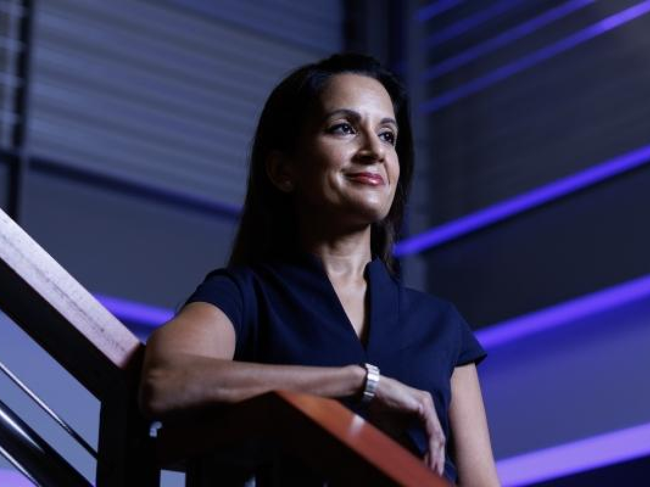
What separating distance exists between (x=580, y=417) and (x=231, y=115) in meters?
1.76

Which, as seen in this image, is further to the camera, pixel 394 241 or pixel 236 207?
pixel 236 207

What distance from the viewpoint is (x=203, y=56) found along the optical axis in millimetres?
8931

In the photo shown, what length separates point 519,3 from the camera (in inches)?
355

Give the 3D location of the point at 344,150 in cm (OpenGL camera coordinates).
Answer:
(3, 13, -378)

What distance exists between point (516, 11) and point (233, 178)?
3.51 feet

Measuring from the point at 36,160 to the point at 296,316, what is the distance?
4536 millimetres

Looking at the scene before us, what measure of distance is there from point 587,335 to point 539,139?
0.87m

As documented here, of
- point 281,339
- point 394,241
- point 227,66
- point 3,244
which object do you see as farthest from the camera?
point 227,66

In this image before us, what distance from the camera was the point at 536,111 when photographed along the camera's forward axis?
872 centimetres

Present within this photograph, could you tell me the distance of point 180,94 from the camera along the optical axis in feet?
28.7

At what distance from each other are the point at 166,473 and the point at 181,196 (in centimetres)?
547

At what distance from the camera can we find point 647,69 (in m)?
8.14

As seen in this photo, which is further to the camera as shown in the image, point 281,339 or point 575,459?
point 575,459

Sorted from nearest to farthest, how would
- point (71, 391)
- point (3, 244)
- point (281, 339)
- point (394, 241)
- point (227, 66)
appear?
point (3, 244)
point (281, 339)
point (394, 241)
point (71, 391)
point (227, 66)

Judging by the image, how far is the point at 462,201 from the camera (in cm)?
908

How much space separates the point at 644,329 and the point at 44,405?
16.6 feet

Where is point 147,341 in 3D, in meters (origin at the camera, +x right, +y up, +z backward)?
(-0.19, -0.10, -2.92)

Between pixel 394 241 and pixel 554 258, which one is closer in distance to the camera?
pixel 394 241

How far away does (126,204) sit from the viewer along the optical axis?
827 cm

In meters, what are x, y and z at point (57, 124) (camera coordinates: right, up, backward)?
(-0.78, 0.35, -8.14)

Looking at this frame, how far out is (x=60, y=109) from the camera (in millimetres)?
8199

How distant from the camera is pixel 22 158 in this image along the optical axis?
782cm
